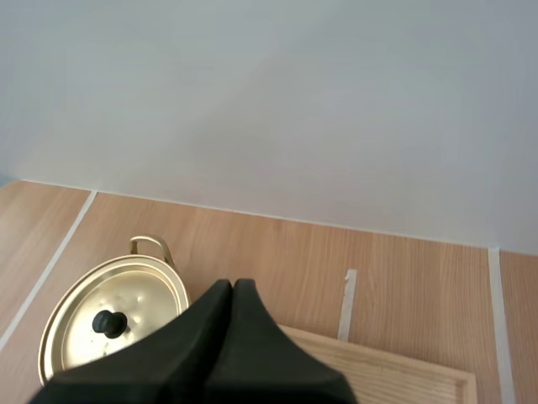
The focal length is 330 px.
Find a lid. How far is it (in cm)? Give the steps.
Position in the image: (113, 304)
Endpoints: (39, 350), (173, 265)
Span in the image = sqrt((173 - 39)^2 + (350 - 265)^2) = 159 px
Actual span: about 17.0 cm
Distance = focal length * actual span / span in the image = 330 * 17.0 / 159 = 35.3 cm
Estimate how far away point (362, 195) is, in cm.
37.7
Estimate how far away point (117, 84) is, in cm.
31.7
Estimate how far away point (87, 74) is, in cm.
31.4
